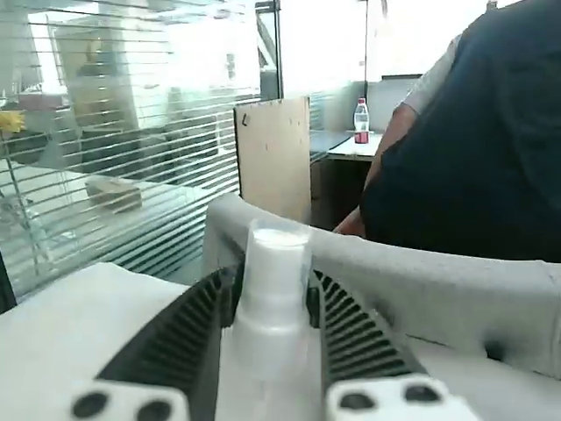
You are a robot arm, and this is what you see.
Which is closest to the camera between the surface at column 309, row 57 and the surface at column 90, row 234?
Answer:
the surface at column 90, row 234
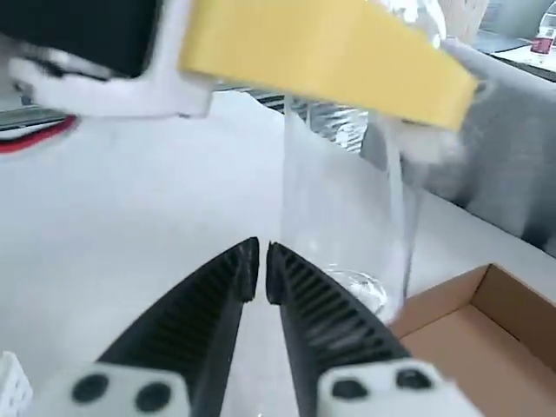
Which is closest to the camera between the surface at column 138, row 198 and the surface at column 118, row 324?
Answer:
the surface at column 118, row 324
